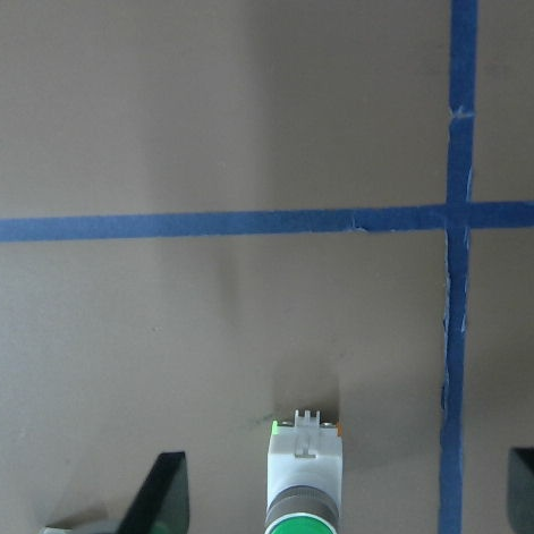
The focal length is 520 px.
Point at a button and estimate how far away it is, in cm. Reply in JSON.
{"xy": [302, 482], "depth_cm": 19.7}
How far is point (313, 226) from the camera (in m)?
0.22
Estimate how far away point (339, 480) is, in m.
0.20
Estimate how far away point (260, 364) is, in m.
0.23
